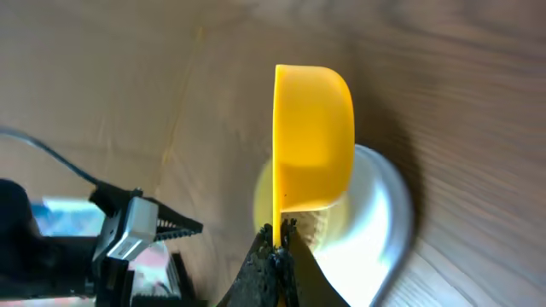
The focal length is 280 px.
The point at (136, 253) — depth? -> Somewhere near 9.7 inches.
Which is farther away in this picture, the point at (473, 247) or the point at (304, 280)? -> The point at (473, 247) is more distant.
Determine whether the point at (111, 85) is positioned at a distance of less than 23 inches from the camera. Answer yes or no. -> No.
